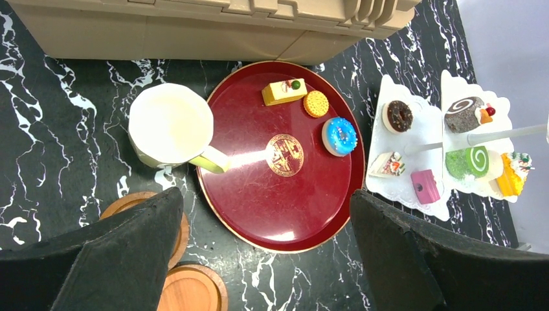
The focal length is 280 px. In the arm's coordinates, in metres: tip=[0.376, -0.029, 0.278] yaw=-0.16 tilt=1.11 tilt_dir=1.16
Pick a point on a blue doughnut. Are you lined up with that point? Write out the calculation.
Blue doughnut: pixel (340, 138)
Where the gripper would land, going straight down: (179, 201)
Error right in the picture ~ 0.254 m
Error up in the picture ~ 0.108 m
Picture right, in the arm's axes = (cos(yaw), sin(yaw)) = (cos(-0.16), sin(-0.16)) = (0.987, -0.159)
Picture up, in the arm's axes = (-sin(yaw), cos(yaw)) = (0.159, 0.987)
Move = error right * picture right + error up * picture up = 0.254 * (0.987, -0.159) + 0.108 * (0.159, 0.987) = (0.268, 0.066) m
New position = tip + move = (0.376, -0.029) + (0.268, 0.066) = (0.644, 0.037) m
Distance to move = sqrt(0.268**2 + 0.066**2) = 0.276 m
Lined up (within 0.02 m)? 0.276 >= 0.02, so no
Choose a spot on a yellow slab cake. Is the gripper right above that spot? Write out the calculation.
Yellow slab cake: pixel (287, 91)
Where the gripper would land, going straight down: (179, 201)
Error right in the picture ~ 0.145 m
Error up in the picture ~ 0.170 m
Picture right, in the arm's axes = (cos(yaw), sin(yaw)) = (cos(-0.16), sin(-0.16)) = (0.987, -0.159)
Picture up, in the arm's axes = (-sin(yaw), cos(yaw)) = (0.159, 0.987)
Move = error right * picture right + error up * picture up = 0.145 * (0.987, -0.159) + 0.170 * (0.159, 0.987) = (0.170, 0.145) m
New position = tip + move = (0.376, -0.029) + (0.170, 0.145) = (0.546, 0.116) m
Distance to move = sqrt(0.170**2 + 0.145**2) = 0.223 m
Lined up (within 0.02 m)? 0.223 >= 0.02, so no
